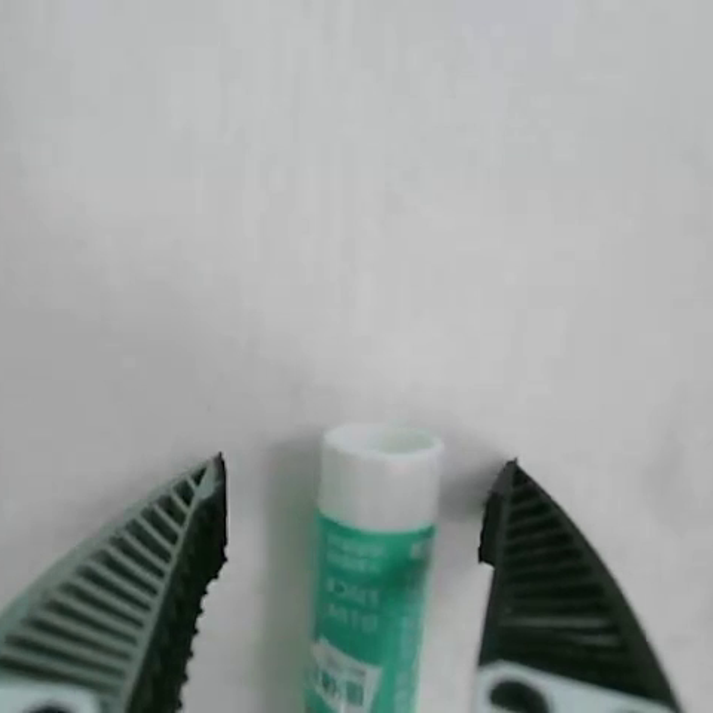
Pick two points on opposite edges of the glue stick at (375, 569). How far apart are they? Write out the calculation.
Real size ≈ 2.0 cm
Opposite edges: (315, 566), (426, 573)
Size in the image = sqrt((426 - 315)^2 + (573 - 566)^2) = 111 px
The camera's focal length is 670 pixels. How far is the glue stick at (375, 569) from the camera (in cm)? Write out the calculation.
Distance from the camera = focal length * real size / size in the image = 670 * 2.0 / 111 = 12.1 cm
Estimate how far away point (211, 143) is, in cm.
12.6
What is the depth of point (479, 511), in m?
0.135
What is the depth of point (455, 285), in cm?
12.7
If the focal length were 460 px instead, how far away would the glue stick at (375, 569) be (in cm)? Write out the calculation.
Distance from the camera = focal length * real size / size in the image = 460 * 2.0 / 111 = 8.3 cm
